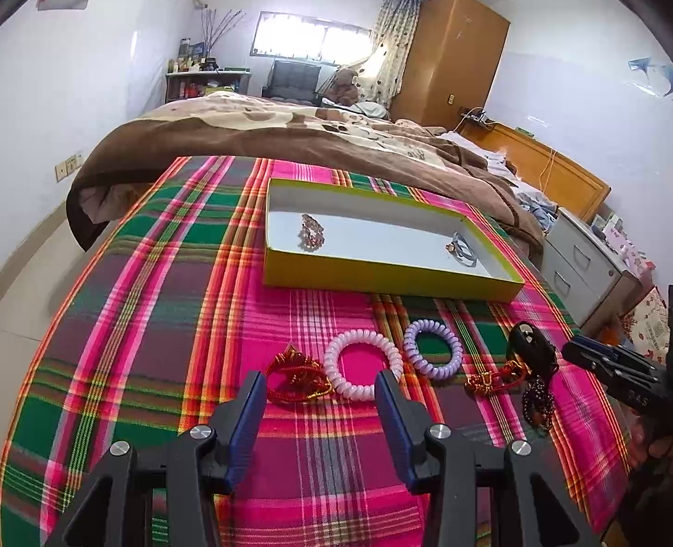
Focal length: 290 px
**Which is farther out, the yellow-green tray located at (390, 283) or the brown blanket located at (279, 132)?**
The brown blanket is farther.

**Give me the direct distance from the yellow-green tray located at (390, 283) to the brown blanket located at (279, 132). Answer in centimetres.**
It's about 74.0 centimetres.

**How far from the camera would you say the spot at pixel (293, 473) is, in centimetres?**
11.4 centimetres, roughly.

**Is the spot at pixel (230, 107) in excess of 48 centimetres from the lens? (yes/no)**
yes

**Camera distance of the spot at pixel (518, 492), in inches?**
That's 1.7 inches.

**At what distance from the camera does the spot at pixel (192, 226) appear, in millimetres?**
The spot at pixel (192, 226) sits about 253 millimetres away.

